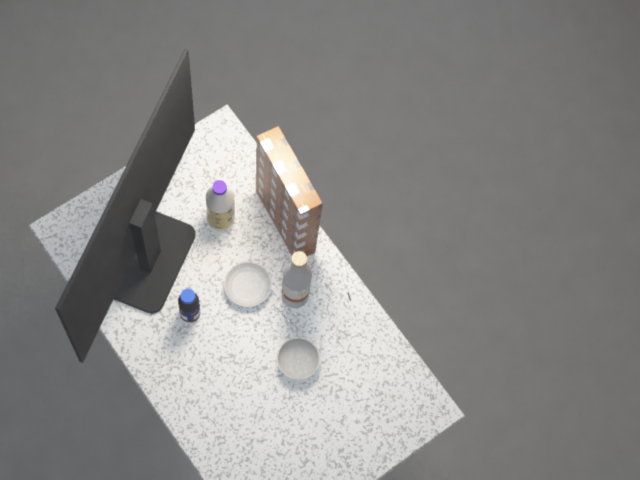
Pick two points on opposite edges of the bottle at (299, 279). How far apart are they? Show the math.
Physical size ≈ 5.5 cm
Edges: (283, 278), (310, 281)
Size in the image = √((310 − 283)² + (281 − 278)²) = 27 px
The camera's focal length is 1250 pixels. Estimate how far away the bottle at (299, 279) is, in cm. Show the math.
Distance from the camera = focal length × physical size ÷ size in the image = 1250 × 5.5 ÷ 27 = 254.6 cm
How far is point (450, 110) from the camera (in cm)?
369.6
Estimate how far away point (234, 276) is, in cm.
271.9
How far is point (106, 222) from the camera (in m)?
2.295
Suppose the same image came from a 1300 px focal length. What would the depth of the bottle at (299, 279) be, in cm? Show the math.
Distance from the camera = focal length × physical size ÷ size in the image = 1300 × 5.5 ÷ 27 = 264.8 cm
